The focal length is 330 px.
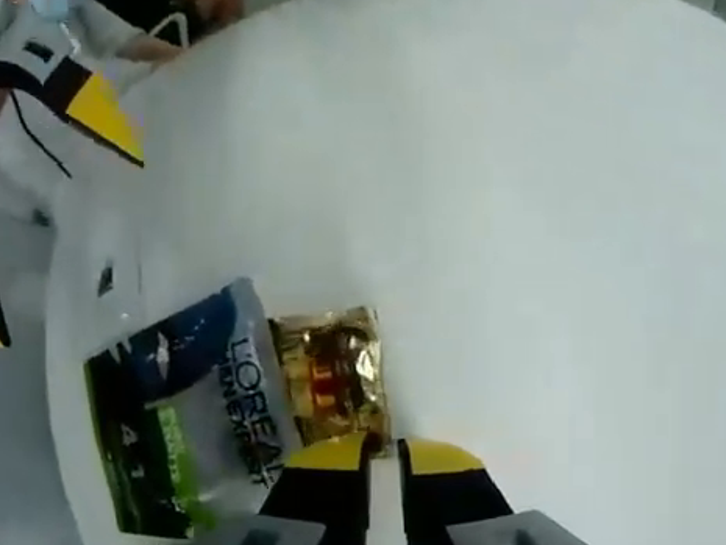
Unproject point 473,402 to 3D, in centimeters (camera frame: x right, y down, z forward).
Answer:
(4.3, 5.1, 11.7)

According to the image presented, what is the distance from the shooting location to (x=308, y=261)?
15.1cm

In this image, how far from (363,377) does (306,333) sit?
0.100 ft

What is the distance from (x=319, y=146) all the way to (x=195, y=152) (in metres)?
0.095

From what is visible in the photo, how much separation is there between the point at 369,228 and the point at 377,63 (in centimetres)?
12.7

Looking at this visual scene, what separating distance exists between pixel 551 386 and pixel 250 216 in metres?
0.165

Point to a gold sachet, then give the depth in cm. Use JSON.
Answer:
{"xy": [336, 370], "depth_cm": 13.0}

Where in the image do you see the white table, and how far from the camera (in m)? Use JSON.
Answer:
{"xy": [597, 195], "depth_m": 0.133}

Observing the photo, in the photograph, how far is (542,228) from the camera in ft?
0.439

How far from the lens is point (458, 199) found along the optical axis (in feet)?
0.480

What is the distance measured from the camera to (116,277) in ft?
0.588

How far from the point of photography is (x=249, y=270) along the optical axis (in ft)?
0.512

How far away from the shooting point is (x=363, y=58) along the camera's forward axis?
195 millimetres

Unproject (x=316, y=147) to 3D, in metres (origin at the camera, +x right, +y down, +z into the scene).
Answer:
(-0.027, -0.069, 0.173)

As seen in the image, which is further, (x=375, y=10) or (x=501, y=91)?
(x=375, y=10)

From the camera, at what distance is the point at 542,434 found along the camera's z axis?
107mm

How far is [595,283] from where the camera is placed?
0.121m

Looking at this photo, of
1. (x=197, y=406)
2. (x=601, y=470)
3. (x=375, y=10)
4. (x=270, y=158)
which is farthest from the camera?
(x=375, y=10)

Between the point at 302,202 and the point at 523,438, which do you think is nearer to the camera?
the point at 523,438
